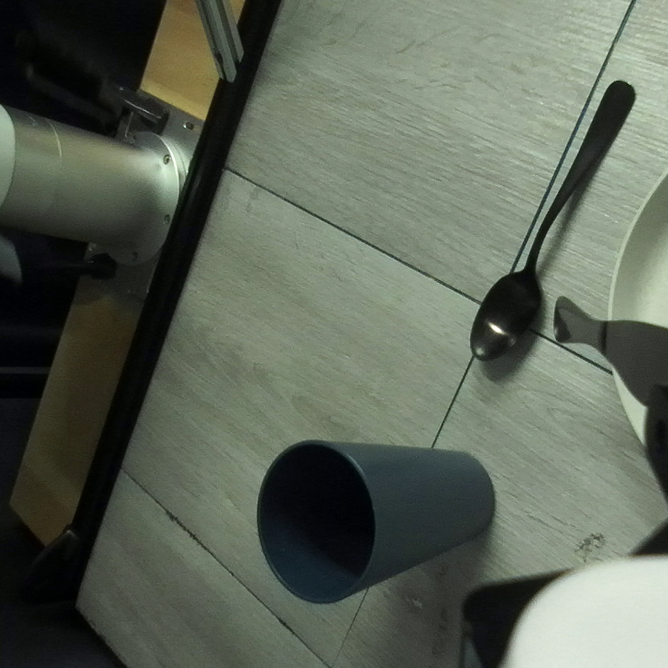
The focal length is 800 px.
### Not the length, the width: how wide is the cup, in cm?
8.1 cm

